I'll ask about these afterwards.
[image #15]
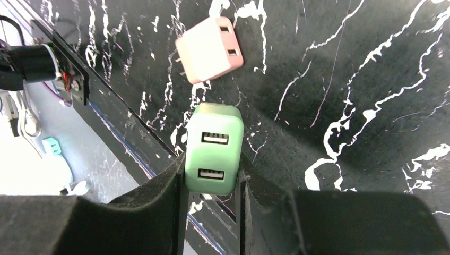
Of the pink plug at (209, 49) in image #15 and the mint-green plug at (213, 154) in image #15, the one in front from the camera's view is the mint-green plug.
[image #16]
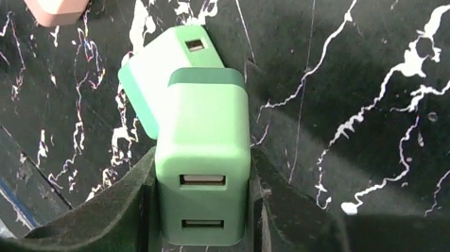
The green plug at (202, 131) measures 0.03 metres across.
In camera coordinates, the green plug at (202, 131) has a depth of 0.12 metres.
